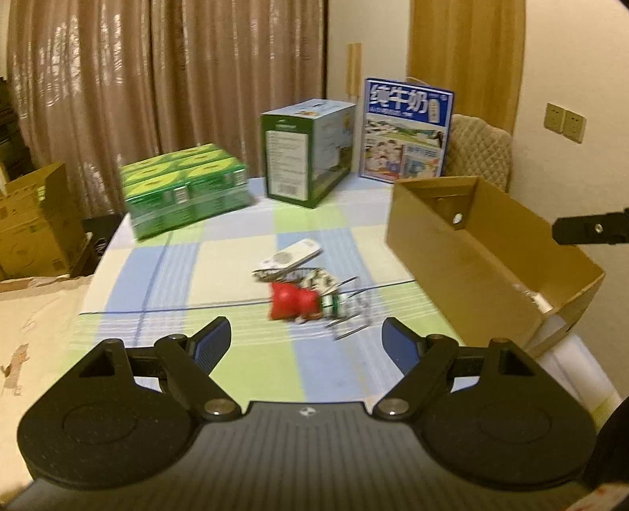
Depth of the table at pixel column 243, row 251 from the viewer?
52.2cm
Which is farther away in this picture, the surface at column 315, row 32 or the surface at column 313, row 372?
The surface at column 315, row 32
What's farther from the viewpoint: the surface at column 358, row 99 or the surface at column 389, row 247?
The surface at column 358, row 99
distance from camera to the surface at column 352, row 332?
38.6cm
